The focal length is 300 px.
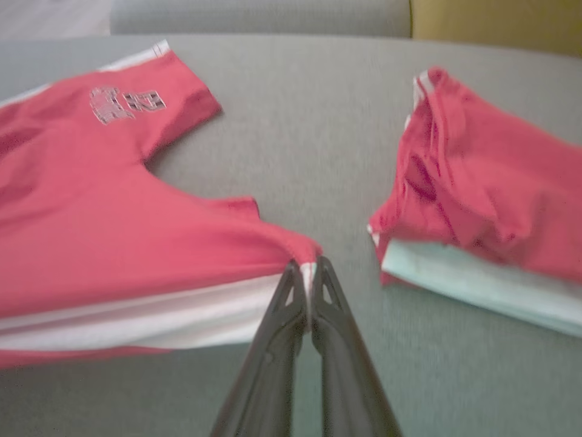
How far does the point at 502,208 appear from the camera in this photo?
15.9 cm

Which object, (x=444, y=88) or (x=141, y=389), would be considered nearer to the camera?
(x=141, y=389)

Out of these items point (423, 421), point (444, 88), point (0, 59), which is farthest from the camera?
point (0, 59)

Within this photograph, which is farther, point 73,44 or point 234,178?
point 73,44

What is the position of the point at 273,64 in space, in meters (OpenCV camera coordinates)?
(-0.018, -0.169, 0.343)

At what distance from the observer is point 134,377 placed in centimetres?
18.2

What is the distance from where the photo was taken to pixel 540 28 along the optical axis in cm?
40.9

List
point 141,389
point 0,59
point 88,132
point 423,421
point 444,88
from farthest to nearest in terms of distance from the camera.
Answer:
point 0,59
point 88,132
point 444,88
point 141,389
point 423,421

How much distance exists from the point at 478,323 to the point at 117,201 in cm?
26.0

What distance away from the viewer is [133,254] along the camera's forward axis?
0.18 m

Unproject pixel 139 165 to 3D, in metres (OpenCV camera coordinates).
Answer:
(-0.124, -0.043, 0.253)

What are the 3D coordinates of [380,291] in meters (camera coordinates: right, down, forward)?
(0.059, 0.048, 0.191)

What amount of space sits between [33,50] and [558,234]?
63.3 centimetres

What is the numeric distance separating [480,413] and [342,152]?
0.20 metres

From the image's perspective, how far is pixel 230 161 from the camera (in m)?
0.26

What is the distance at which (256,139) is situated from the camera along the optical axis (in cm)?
27.0

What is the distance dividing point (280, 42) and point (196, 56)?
0.10 meters

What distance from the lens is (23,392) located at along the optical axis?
0.19 metres

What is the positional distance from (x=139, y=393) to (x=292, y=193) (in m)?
0.17

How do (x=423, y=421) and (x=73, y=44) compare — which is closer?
(x=423, y=421)

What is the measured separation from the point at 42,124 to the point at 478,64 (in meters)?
0.45

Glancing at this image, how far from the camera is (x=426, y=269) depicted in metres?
0.18

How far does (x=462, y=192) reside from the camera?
16.5 cm
